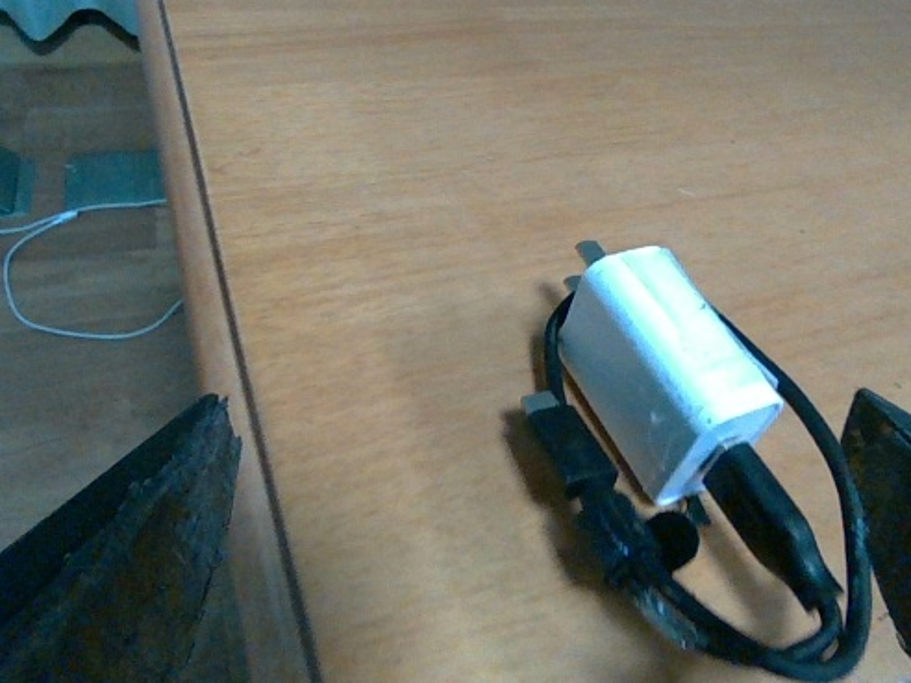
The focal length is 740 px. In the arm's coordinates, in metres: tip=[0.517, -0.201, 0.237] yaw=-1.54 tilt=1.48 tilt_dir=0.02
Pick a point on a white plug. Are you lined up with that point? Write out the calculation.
White plug: pixel (667, 378)
Going straight down, the gripper lands at: (455, 672)
Offset right in the image ≈ 0.039 m
Offset up in the image ≈ 0.045 m
Image right, in the arm's axes = (cos(yaw), sin(yaw)) = (cos(-1.54), sin(-1.54)) = (0.031, -1.000)
Image up, in the arm's axes = (-sin(yaw), cos(yaw)) = (1.000, 0.031)
Move = offset right × image right + offset up × image up = 0.039 × (0.031, -1.000) + 0.045 × (1.000, 0.031) = (0.046, -0.038) m
Target = tip + move = (0.517, -0.201) + (0.046, -0.038) = (0.563, -0.239) m
Length of the move = √(0.046² + (-0.038)²) = 0.060 m
Lined up (within 0.02 m)? 0.060 ≥ 0.02, so no
